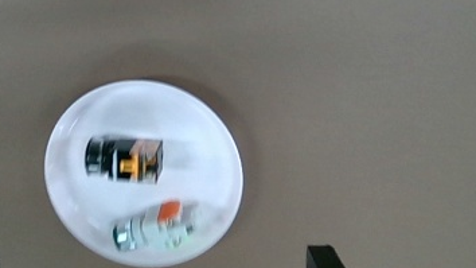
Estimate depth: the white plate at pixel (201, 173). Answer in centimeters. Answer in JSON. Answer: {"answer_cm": 48.7}
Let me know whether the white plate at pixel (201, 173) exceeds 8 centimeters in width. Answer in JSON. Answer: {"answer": true}
